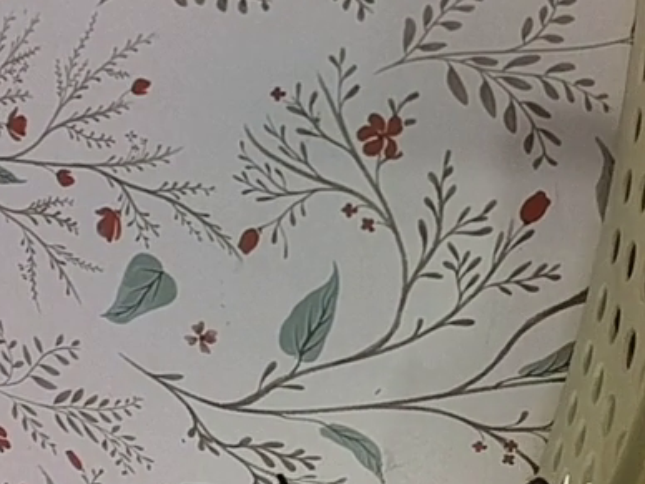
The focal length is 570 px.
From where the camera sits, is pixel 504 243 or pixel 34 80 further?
pixel 34 80

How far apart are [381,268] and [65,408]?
14.1cm

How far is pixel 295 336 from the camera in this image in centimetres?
17.4

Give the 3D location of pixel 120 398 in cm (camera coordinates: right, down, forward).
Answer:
(-7.6, 5.8, 19.7)

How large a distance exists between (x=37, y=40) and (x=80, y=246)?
0.250 feet

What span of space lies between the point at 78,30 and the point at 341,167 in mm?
105

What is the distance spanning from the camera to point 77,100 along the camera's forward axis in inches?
7.07

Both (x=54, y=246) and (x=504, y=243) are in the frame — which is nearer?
(x=504, y=243)

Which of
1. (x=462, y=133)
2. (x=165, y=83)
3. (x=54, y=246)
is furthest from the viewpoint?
(x=54, y=246)

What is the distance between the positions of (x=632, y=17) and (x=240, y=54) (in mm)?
114

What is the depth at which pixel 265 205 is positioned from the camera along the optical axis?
168mm

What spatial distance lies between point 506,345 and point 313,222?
67 millimetres

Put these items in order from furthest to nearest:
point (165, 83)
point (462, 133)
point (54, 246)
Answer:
point (54, 246)
point (165, 83)
point (462, 133)

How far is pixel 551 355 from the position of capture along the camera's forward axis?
155 millimetres

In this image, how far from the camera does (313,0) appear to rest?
6.05 inches

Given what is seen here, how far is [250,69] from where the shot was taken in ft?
0.532

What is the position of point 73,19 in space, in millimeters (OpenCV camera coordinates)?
(-89, -75, 175)

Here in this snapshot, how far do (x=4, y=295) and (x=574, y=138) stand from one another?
213 millimetres

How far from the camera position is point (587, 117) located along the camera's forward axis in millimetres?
140

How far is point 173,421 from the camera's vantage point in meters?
0.193

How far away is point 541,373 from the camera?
0.156 meters

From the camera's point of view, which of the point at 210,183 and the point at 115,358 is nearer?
the point at 210,183

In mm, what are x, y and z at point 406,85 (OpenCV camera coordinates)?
(23, -43, 152)
